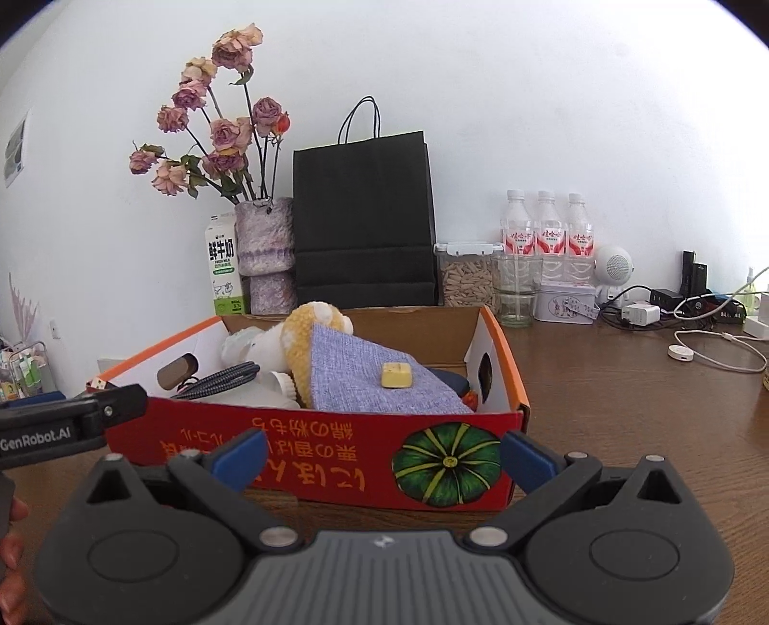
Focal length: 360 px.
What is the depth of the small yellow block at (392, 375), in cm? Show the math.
True size ≈ 2.1 cm
Opposite edges: (381, 375), (411, 375)
Size in the image = 411 - 381 = 30 px
Distance from the camera = focal length × true size / size in the image = 360 × 2.1 / 30 = 25.2 cm
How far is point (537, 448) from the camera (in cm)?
10.4
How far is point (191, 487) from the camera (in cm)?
6.8
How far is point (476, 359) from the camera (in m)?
0.342
